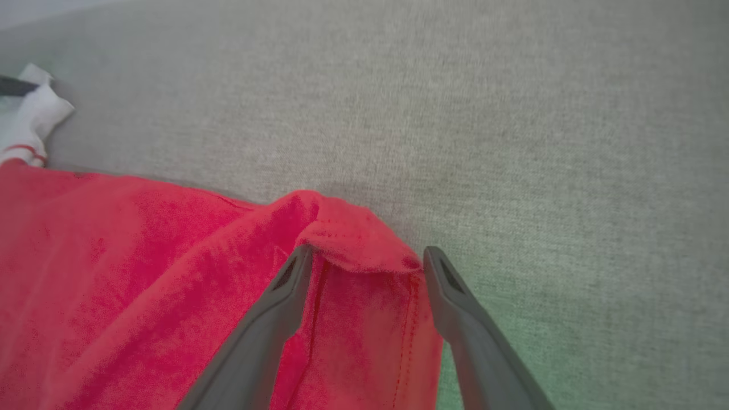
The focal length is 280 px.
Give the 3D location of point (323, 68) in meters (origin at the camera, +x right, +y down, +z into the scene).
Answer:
(-0.024, -0.082, 0.167)

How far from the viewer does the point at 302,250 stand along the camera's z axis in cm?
9.8

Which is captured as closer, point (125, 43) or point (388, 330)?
point (388, 330)

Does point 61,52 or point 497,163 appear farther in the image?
point 61,52

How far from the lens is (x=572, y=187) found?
0.399 ft

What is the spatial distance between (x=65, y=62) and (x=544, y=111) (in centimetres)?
38.9

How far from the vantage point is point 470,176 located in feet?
0.428

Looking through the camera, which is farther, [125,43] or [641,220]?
[125,43]

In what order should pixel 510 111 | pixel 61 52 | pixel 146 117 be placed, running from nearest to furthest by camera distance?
pixel 510 111 → pixel 146 117 → pixel 61 52

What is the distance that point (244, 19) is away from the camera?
0.202m

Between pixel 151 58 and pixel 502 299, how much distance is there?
282 mm

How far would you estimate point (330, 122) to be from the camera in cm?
15.3

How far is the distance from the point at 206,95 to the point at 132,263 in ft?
0.358

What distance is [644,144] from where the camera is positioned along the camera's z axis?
122 mm

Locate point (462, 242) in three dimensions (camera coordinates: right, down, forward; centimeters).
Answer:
(4.3, 1.7, 12.3)

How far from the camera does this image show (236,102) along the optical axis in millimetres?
171

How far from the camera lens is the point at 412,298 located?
11.7 cm

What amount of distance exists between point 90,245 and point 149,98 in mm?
106

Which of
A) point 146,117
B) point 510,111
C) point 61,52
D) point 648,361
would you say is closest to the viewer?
point 648,361

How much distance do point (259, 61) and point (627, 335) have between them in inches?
9.24

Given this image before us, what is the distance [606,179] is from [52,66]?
438 millimetres

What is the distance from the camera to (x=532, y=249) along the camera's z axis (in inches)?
4.62

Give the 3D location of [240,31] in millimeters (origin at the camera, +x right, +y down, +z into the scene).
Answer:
(-88, -123, 196)
